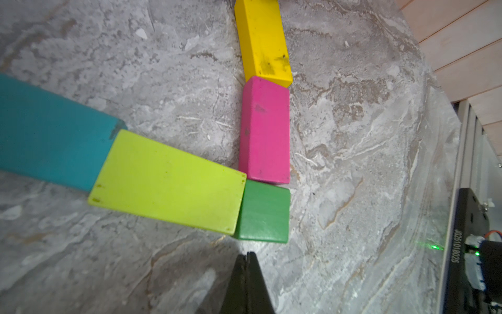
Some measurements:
(1) Is the magenta block seen at (264, 130) sitting left or right of the fingertips?
Solution: right
(2) Looking at the wrist feed, should the fingers be moved up or down to point at the yellow block seen at (262, 38)?
Solution: up
(3) Horizontal alignment with the teal block seen at (49, 133) requires moving which way, left or right?
Solution: left
(4) How far is the lime block seen at (168, 182) from the tool's pointing line, up or down, in the wrist camera image?
Solution: 0.046m up
(5) What lateral and vertical jog brings the TCP onto the line toward the green cube?
Solution: 0.009m right, 0.023m up
(6) 0.02m forward along the gripper axis — would that still leave it short of the magenta block seen at (264, 130)?
Solution: yes
(7) How far forward must the end effector still travel before its fingertips come level with the green cube?
Solution: about 0.009m
(8) Need to know: does aligning with the lime block seen at (168, 182) require a leftward move of the jaws?
Solution: yes
